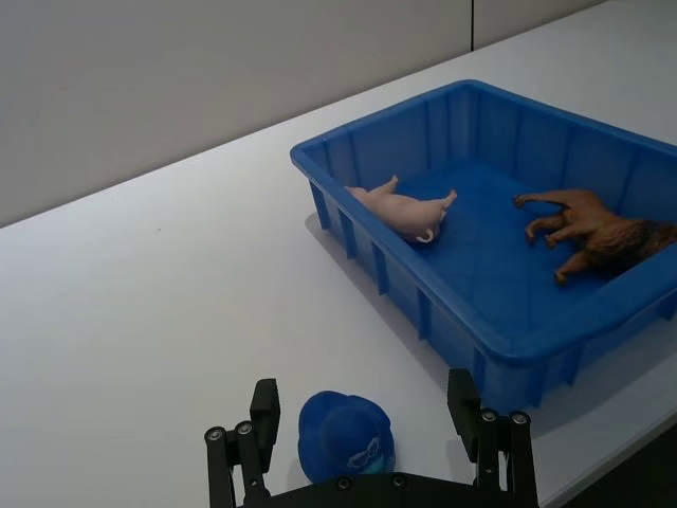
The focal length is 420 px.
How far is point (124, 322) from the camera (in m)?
0.318
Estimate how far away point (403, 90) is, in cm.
56.4
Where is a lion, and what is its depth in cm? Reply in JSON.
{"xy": [593, 232], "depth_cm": 25.3}
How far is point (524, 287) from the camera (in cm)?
27.0
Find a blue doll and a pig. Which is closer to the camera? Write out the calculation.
Blue doll: pixel (347, 433), depth ≈ 17.7 cm
Pig: pixel (405, 209), depth ≈ 30.4 cm
Comparison: 17.7 < 30.4
Closer to the camera: blue doll
